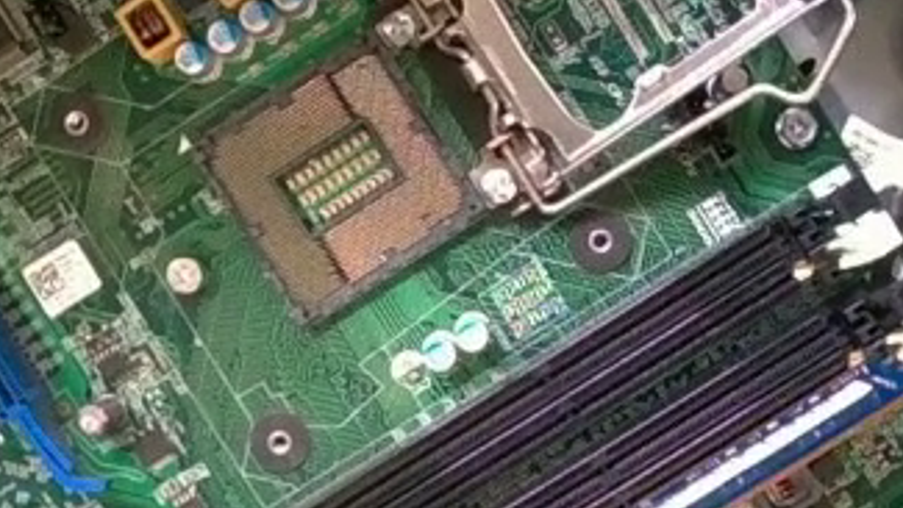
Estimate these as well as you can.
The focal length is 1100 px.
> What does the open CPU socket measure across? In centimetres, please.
4.0 centimeters
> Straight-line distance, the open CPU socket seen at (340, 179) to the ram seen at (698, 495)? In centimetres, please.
9.1 centimeters
